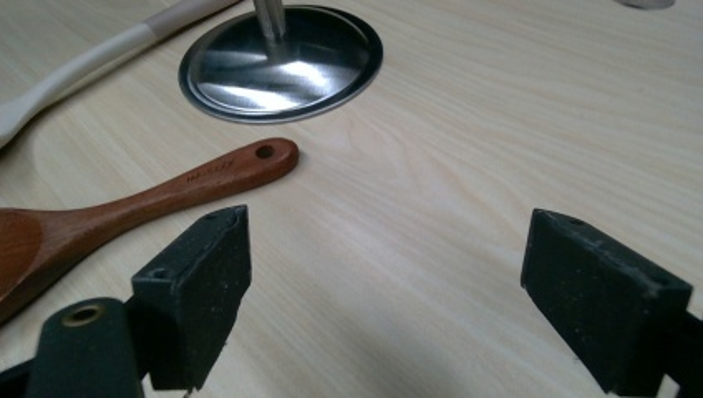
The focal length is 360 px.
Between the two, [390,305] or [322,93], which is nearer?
[390,305]

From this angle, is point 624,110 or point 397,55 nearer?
point 624,110

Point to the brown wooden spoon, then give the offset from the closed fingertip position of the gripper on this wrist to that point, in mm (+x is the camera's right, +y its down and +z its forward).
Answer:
[125, 206], offset (-118, -3, 62)

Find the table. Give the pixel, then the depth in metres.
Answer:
[463, 150], 0.203 metres

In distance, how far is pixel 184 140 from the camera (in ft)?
0.716

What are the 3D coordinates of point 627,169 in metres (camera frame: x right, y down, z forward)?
(0.146, -0.015, 0.189)

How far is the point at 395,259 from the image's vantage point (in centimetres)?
16.5

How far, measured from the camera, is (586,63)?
0.800ft

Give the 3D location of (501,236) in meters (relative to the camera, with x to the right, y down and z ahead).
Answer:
(0.071, 0.018, 0.170)

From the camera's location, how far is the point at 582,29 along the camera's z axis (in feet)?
0.884

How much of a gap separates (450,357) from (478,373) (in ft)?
0.037

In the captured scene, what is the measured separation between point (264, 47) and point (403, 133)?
0.401ft

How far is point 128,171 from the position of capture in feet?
0.673

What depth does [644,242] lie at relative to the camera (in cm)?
16.4

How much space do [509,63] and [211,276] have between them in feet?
0.819

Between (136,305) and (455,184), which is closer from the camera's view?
(136,305)

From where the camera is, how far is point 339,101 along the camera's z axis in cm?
23.0

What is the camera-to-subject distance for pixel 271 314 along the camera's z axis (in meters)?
0.153

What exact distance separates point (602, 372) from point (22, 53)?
0.411 m
